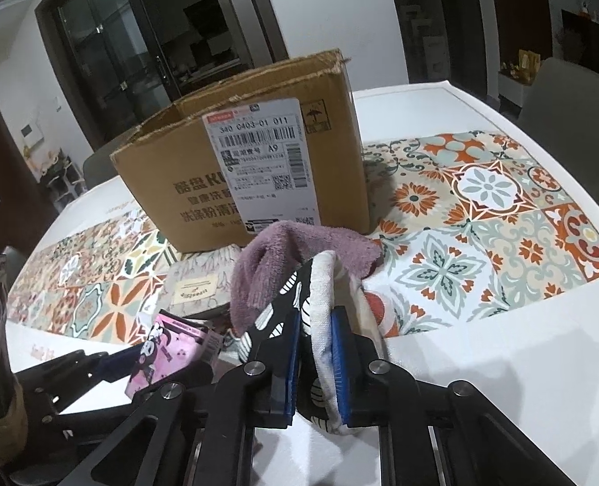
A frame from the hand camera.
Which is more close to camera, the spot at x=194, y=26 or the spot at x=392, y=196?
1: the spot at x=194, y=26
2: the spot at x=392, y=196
2
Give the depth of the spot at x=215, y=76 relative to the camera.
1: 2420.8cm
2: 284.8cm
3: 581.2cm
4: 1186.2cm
2
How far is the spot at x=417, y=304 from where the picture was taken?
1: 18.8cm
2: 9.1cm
1
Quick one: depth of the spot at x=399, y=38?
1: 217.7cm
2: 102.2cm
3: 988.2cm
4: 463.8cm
2
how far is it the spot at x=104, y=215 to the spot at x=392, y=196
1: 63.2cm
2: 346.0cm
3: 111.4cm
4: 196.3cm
1
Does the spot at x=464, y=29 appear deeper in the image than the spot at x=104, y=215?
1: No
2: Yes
2
